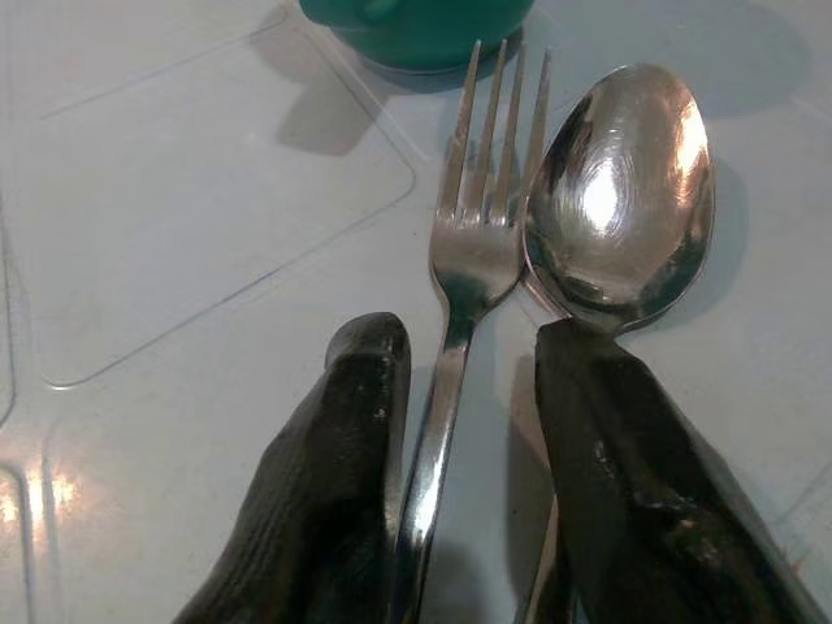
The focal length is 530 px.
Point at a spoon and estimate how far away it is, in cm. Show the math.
Location: (623, 194)
Endpoints: (542, 163), (709, 231)
Size in the image = √((709 − 542)² + (231 − 163)²) = 180 px
Physical size ≈ 4.1 cm
Depth = focal length × physical size / size in the image = 530 × 4.1 / 180 = 12.1 cm
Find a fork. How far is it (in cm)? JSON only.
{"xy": [473, 247], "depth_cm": 12.3}
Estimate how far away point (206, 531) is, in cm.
9.6
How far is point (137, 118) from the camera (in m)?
0.167
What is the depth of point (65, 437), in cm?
10.8
